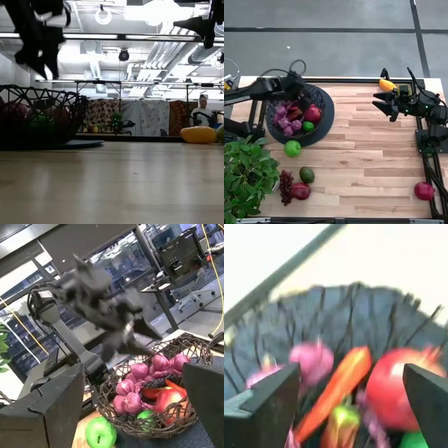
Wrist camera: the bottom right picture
1. sideways + vertical offset from gripper axis to the chili @ x=337, y=386
Reply in plain English.
It needs 0.4 inches to the left and 2.5 inches down.
2. How far forward along the gripper's pointing direction does the chili @ x=337, y=386 sit relative to the gripper's fingertips? Reply in plain English.
3.2 inches from the fingertips.
